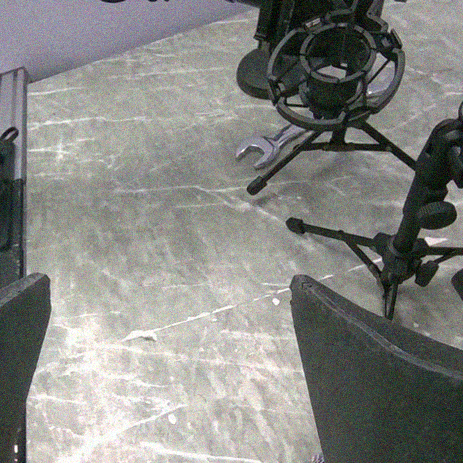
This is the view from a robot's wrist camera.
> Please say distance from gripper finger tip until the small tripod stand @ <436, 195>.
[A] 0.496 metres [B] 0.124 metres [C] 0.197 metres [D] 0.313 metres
C
